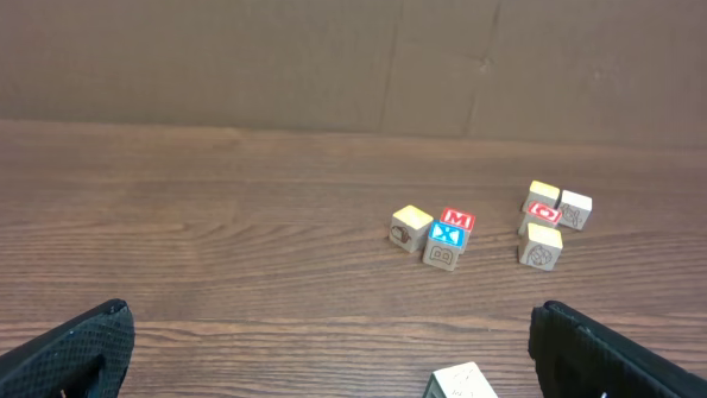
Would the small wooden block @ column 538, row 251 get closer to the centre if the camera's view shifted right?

yes

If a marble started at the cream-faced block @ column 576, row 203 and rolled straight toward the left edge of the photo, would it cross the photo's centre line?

yes

